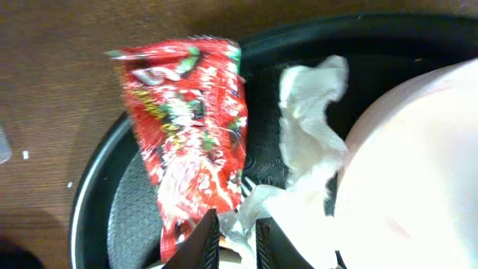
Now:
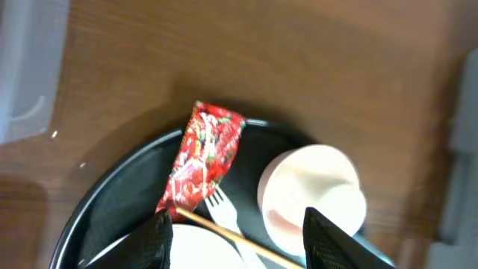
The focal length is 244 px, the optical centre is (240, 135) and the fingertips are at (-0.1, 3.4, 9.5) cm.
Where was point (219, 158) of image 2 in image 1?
[223, 137]
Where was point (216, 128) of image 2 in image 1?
[186, 87]
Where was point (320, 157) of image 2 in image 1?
out of view
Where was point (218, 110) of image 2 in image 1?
[164, 50]
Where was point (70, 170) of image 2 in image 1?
[62, 192]
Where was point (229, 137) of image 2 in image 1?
[221, 91]
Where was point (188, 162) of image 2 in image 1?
[172, 165]
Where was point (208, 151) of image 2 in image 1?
[196, 134]
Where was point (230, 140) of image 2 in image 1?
[225, 96]
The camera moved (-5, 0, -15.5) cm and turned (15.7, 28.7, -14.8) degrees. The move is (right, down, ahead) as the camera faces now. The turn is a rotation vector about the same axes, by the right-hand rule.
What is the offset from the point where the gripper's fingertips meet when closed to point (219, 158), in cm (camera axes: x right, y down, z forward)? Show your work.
In image 1: (223, 137)
Lens distortion: small
With the camera's turn undone = (223, 137) rotated by (-15.7, -28.7, 14.8) degrees = (70, 189)
Shift in x = 70 - 219 = -149 px
Pixels from centre = 70 - 240 = -170 px
Depth = (focal length · move right - pixels from centre · move ahead) / shift = (244 · (-5) - (-170) · (-15.5)) / (-149) = (-1220 - 2635) / (-149) = -3855 / (-149) = 25.9 cm
Right of the camera = (x - centre x) · depth / focal length = (219 - 240) · 25.9 / 244 = -2.2 cm
Down from the camera = (y - centre y) · depth / focal length = (158 - 135) · 25.9 / 244 = 2.4 cm
From the fingertips = (right, down, depth) - fingertips = (-2.2, 2.4, 25.9) - (-0.1, 3.4, 9.5) = (-2.1, -1.0, 16.4) cm
Between the fingers? no
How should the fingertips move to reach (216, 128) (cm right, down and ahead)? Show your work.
In image 1: (186, 87)
Lens distortion: small
With the camera's turn undone = (186, 87) rotated by (-15.7, -28.7, 14.8) degrees = (42, 118)
Shift in x = 42 - 216 = -174 px
Pixels from centre = 42 - 240 = -198 px
Depth = (focal length · move right - pixels from centre · move ahead) / shift = (244 · (-5) - (-198) · (-15.5)) / (-174) = (-1220 - 3069) / (-174) = -4289 / (-174) = 24.6 cm
Right of the camera = (x - centre x) · depth / focal length = (216 - 240) · 24.6 / 244 = -2.4 cm
Down from the camera = (y - centre y) · depth / focal length = (128 - 135) · 24.6 / 244 = -0.7 cm
From the fingertips = (right, down, depth) - fingertips = (-2.4, -0.7, 24.6) - (-0.1, 3.4, 9.5) = (-2.3, -4.1, 15.1) cm
Between the fingers? no
